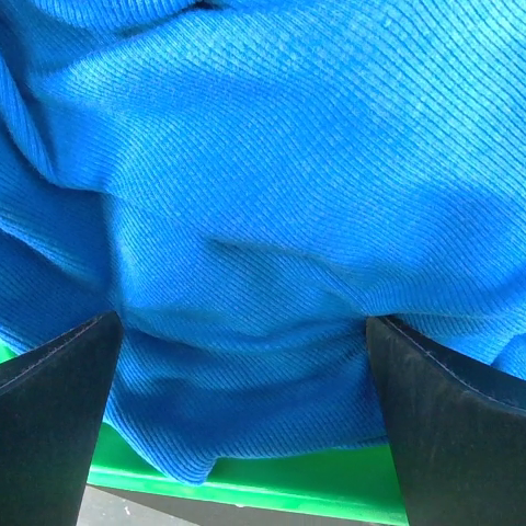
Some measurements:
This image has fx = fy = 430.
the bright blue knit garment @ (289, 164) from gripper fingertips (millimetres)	71
